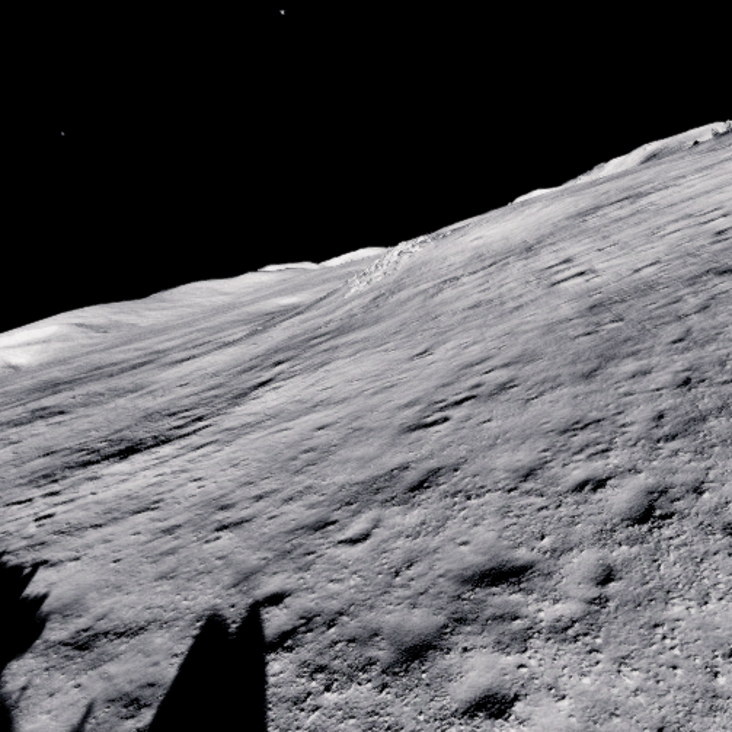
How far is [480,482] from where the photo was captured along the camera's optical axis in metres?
9.52

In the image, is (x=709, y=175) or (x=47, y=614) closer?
(x=47, y=614)

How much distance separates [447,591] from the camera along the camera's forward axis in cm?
732

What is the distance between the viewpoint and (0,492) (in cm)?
1995

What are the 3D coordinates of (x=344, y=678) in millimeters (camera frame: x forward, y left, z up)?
(6393, 311, -4149)

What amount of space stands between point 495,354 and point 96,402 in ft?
111

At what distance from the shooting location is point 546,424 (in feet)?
35.0

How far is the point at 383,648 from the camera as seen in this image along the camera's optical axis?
6673 mm

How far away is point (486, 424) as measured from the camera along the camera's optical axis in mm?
11661

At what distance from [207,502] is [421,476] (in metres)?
6.44

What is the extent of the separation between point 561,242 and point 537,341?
14.7 metres

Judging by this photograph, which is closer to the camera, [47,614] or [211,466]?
[47,614]

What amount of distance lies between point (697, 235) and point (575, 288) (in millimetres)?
5005

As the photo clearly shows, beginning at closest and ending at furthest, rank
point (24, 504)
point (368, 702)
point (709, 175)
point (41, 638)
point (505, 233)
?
point (368, 702), point (41, 638), point (24, 504), point (709, 175), point (505, 233)

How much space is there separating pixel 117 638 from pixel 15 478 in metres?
18.2

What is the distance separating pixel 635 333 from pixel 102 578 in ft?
48.7

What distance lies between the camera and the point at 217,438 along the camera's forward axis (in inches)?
718

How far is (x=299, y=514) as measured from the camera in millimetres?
10835

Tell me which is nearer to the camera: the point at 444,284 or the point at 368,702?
the point at 368,702

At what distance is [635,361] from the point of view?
11.8 m

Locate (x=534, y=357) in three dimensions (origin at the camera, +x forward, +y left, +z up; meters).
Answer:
(14.31, -4.97, 0.29)

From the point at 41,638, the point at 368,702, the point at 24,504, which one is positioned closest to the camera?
the point at 368,702

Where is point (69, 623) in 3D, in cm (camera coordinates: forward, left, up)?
(940, 615, -532)
